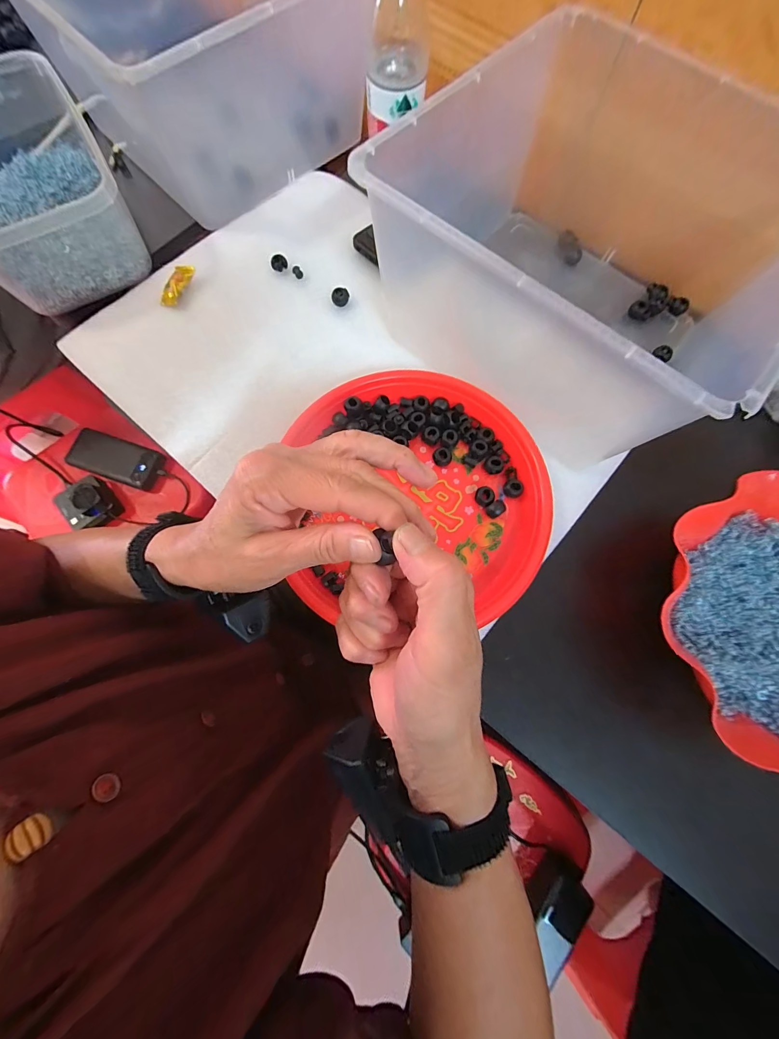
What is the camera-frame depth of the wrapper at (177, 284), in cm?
39.0
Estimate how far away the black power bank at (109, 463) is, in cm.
62.8
